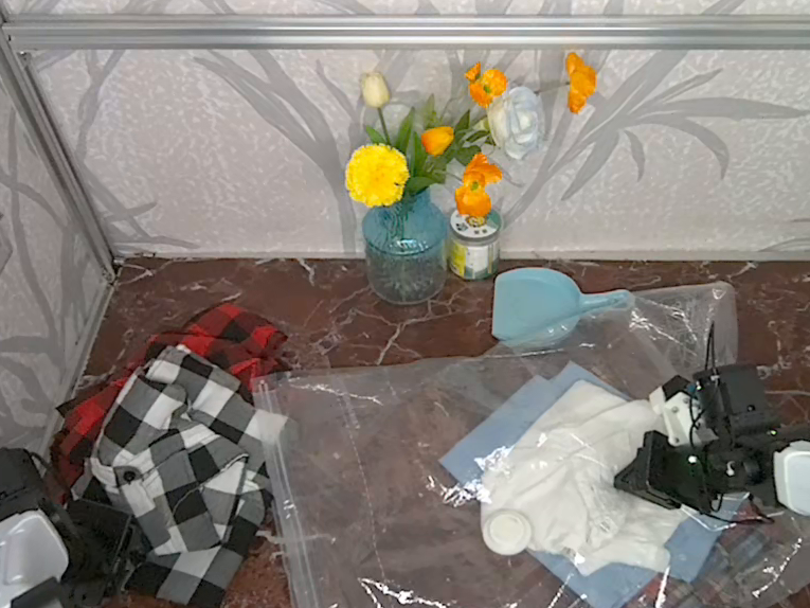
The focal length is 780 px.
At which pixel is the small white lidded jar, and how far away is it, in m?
(473, 255), 1.175 m
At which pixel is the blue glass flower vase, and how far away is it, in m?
(405, 267), 1.109 m
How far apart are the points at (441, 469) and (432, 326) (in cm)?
24.9
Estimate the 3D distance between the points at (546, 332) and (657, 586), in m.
0.380
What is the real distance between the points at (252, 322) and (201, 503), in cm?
29.8
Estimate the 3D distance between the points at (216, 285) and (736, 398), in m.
0.789
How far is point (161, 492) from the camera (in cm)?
89.4
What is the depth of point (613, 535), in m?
0.870
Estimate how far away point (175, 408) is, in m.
0.906
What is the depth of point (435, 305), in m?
1.177
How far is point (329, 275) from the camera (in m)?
1.221
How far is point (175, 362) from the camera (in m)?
0.941
